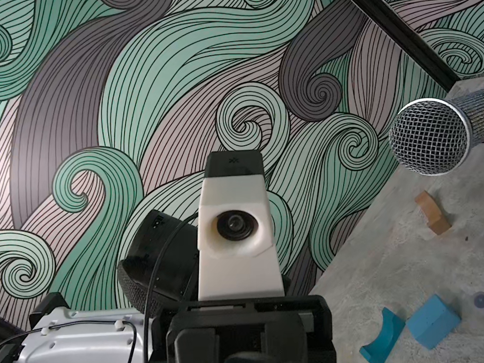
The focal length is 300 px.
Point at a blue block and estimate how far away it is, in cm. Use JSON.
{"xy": [432, 320], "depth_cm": 38.0}
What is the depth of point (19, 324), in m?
0.64
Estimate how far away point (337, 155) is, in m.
0.72
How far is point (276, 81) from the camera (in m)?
0.68
